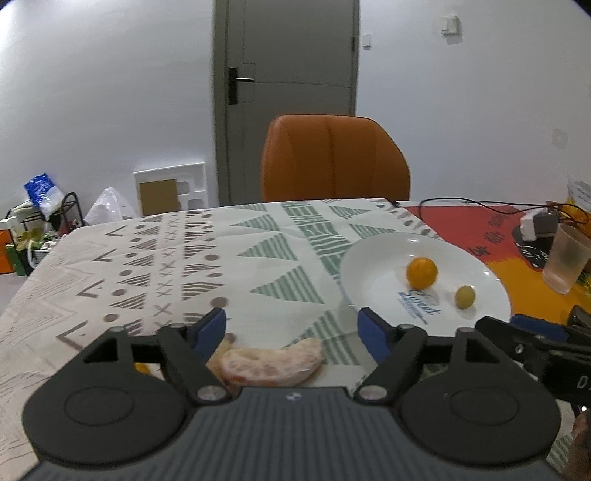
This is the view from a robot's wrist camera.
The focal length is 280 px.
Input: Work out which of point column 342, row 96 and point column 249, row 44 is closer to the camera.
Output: point column 249, row 44
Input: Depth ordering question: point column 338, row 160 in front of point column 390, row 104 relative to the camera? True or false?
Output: true
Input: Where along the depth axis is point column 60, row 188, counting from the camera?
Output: approximately 1.34 meters
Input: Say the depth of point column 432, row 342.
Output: approximately 0.09 meters
